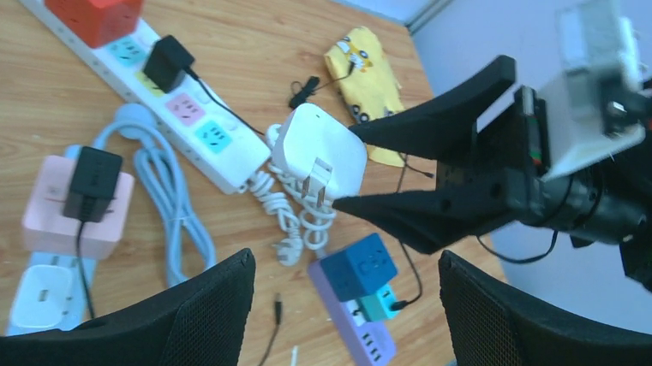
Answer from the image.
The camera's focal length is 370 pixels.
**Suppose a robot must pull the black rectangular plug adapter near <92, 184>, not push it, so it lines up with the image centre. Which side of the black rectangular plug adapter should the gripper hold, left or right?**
right

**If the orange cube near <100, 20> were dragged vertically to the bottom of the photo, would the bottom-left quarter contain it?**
yes

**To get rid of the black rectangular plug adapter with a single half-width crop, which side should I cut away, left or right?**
left

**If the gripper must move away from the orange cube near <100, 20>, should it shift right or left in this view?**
right

